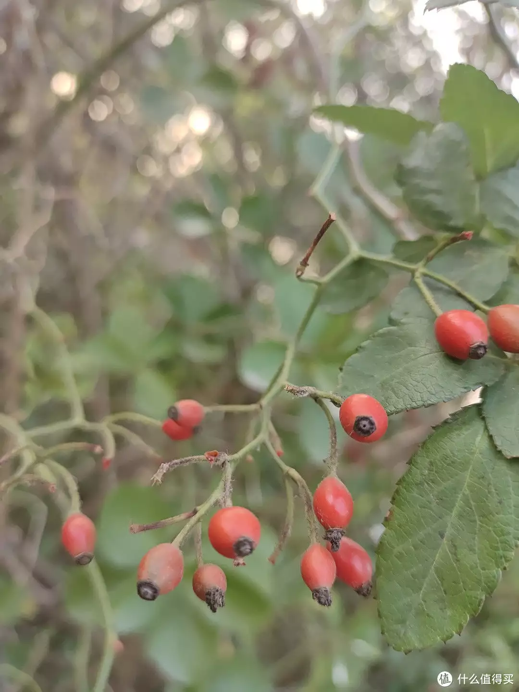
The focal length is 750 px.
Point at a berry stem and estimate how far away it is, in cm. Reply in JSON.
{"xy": [302, 492], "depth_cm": 11.9}
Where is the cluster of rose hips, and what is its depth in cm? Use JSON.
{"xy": [247, 526], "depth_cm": 10.7}
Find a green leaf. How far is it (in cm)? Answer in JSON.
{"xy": [412, 369], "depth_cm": 11.7}
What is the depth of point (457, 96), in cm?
13.6
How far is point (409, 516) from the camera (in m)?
0.115
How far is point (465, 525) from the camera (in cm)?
11.3
